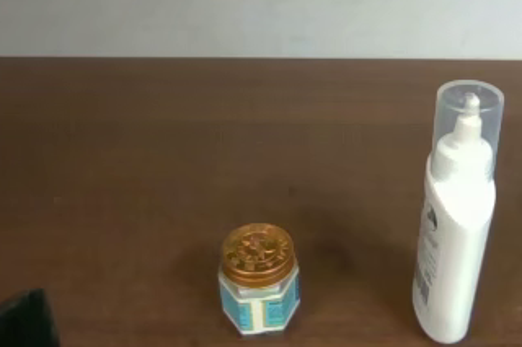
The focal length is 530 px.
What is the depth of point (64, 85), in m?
0.578
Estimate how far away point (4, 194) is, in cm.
40.8
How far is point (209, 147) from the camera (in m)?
0.467
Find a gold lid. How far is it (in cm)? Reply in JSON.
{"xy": [258, 258], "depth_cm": 27.5}
